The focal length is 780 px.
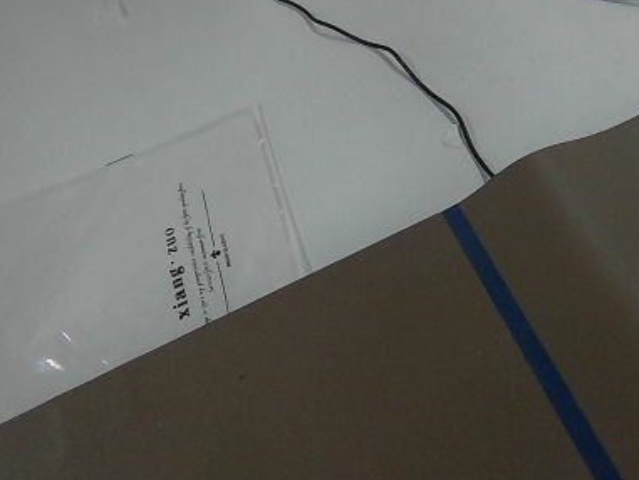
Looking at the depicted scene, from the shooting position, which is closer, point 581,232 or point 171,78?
point 581,232

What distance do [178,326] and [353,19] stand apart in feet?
1.022

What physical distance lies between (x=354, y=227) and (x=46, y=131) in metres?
0.331

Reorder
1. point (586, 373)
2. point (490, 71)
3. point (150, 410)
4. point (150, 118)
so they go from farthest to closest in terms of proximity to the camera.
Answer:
point (150, 118), point (490, 71), point (150, 410), point (586, 373)

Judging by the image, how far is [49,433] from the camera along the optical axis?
420 millimetres

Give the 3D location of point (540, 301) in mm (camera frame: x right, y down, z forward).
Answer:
(106, 30, 369)

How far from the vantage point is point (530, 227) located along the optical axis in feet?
1.284

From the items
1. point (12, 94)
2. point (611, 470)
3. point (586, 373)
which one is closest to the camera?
point (611, 470)

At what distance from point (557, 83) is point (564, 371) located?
29.5 cm

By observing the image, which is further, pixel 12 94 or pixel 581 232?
pixel 12 94

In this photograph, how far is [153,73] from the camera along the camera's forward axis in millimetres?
726

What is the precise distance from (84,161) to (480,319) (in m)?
0.430

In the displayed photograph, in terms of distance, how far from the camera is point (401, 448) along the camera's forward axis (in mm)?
355

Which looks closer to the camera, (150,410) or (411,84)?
(150,410)

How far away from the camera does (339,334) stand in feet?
1.298

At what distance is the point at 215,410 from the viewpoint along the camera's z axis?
39.6cm

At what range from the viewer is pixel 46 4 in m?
0.846

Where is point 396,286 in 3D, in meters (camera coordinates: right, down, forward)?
(0.040, 0.024, 0.400)

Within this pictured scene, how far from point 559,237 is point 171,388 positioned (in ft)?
0.693

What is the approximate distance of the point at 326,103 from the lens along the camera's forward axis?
2.085 feet

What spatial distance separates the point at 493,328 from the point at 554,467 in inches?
2.77

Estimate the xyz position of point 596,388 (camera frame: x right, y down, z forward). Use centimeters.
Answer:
(12.2, 6.6, 33.9)

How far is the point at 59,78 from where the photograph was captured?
0.764 m
